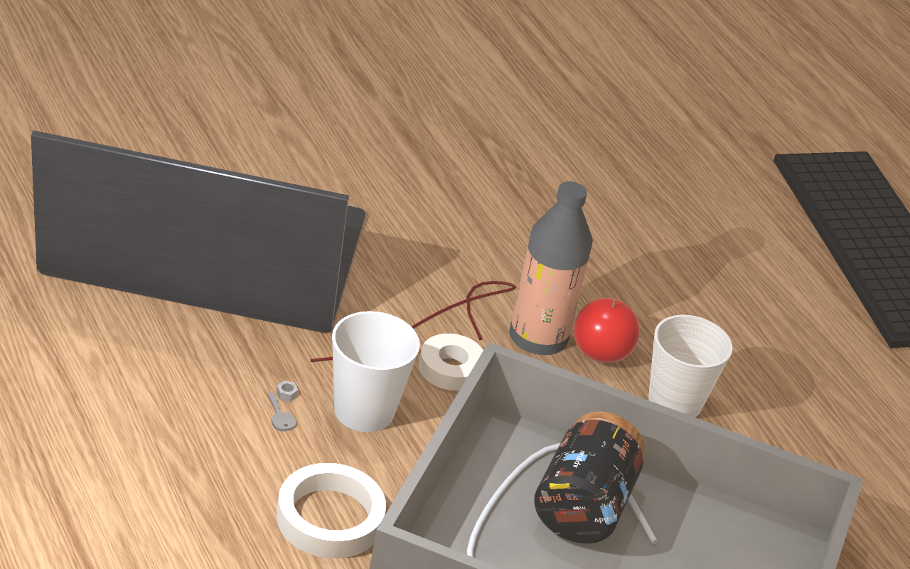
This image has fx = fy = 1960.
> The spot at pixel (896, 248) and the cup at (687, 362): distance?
0.39 m
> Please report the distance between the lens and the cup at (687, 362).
2.10 m
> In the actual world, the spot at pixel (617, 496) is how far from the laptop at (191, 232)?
0.52 m
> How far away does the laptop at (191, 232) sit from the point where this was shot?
2.02 m
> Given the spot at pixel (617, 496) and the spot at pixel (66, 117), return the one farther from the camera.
the spot at pixel (66, 117)
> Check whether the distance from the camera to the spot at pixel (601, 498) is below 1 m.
no
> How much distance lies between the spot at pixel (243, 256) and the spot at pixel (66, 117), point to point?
0.42 m
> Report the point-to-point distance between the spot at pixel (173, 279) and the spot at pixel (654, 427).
0.53 m
